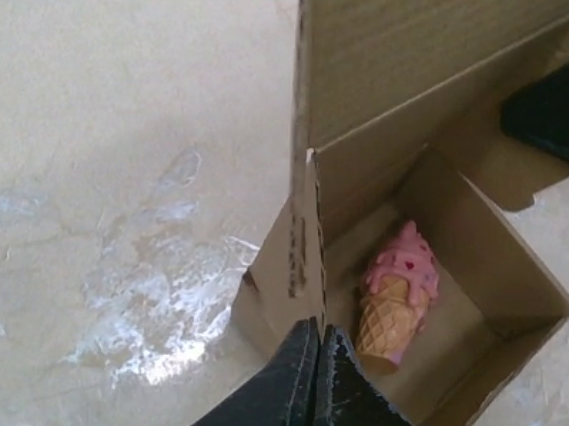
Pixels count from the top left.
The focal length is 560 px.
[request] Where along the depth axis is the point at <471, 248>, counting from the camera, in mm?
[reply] about 259 millimeters
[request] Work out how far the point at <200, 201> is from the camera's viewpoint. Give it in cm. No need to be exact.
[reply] about 29 centimeters
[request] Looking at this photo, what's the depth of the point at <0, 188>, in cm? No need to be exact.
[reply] about 27 centimeters
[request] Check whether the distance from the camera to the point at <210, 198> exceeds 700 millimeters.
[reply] no
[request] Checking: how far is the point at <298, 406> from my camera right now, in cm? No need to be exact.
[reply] about 9 centimeters
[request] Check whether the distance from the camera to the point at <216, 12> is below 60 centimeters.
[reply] yes
